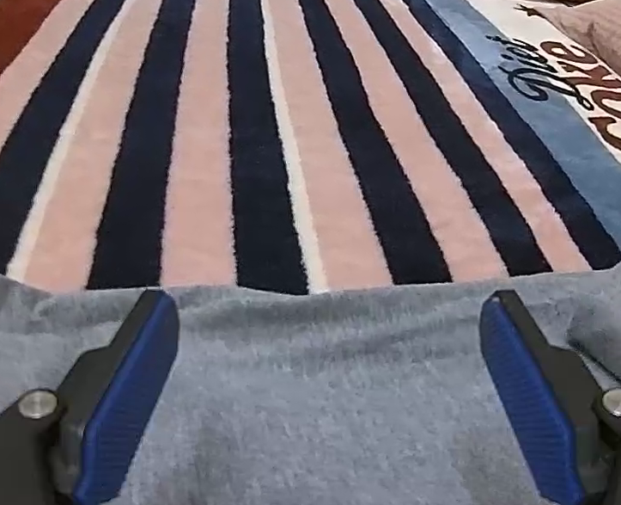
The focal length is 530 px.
what depth is the spot at (575,441) at
Report lengths in centimetres. Leave out the unit.

7.1

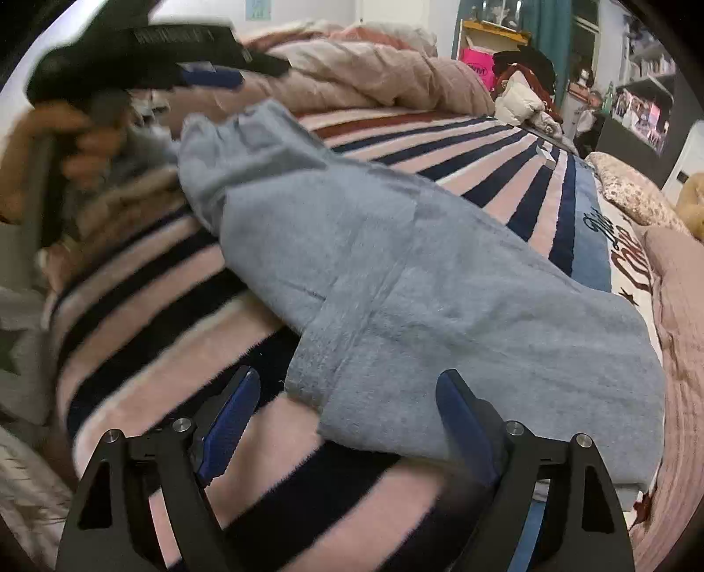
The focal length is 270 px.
what depth is the spot at (366,456) at
Report lengths in centimetres. Leave out the unit.

11.1

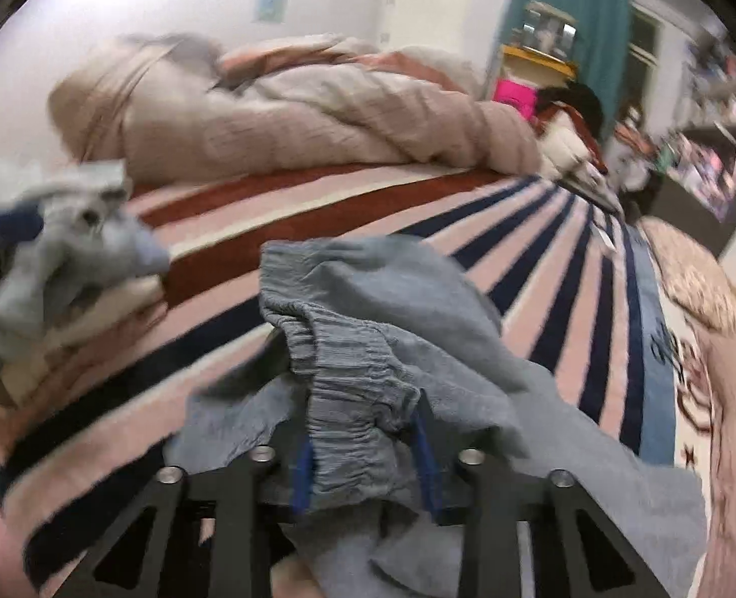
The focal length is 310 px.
what depth is the spot at (157,147) at
Report lengths in centimetres. Leave out the unit.

36.2

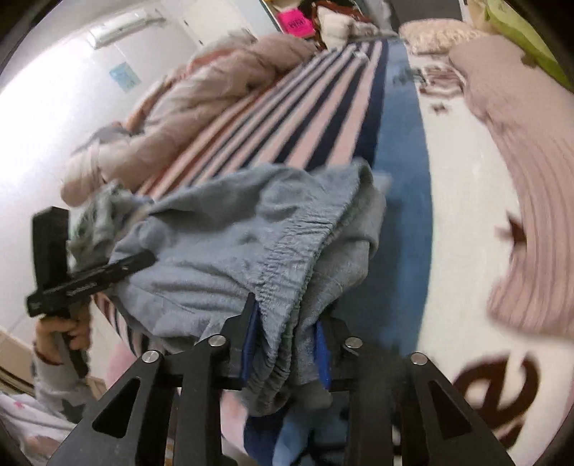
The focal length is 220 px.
what depth is the spot at (143,108) at
Report lengths in centimetres. Leave out the unit.

62.5

